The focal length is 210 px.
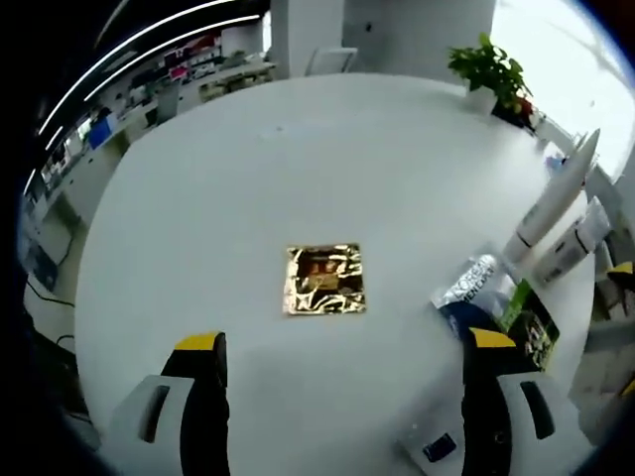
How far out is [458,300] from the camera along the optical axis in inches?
6.04

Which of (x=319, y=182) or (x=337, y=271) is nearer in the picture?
(x=337, y=271)

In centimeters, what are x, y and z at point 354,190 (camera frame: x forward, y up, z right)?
(23.0, 6.0, 1.8)

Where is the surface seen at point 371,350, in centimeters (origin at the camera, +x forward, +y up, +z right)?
(13.5, -7.6, 2.4)

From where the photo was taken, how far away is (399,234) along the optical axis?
0.645 feet

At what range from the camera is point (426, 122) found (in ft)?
1.269

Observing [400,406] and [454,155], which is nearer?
[400,406]

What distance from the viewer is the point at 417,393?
11.5 cm

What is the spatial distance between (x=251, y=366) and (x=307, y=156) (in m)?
0.258

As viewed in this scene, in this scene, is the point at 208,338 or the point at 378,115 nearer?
the point at 208,338

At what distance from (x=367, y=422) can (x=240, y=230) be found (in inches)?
7.89

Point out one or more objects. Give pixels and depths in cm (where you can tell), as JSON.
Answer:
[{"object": "gold foil sachet", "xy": [324, 279], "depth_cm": 16.7}, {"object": "bottle", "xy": [575, 246]}, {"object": "potted plant", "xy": [492, 68]}, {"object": "tube", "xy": [556, 203]}]

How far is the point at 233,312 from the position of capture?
14.6 centimetres

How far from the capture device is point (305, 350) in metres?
0.134

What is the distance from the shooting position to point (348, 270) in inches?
6.80

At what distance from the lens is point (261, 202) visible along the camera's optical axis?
0.217 m

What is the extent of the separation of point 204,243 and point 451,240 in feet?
0.831

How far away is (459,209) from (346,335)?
19.5 cm
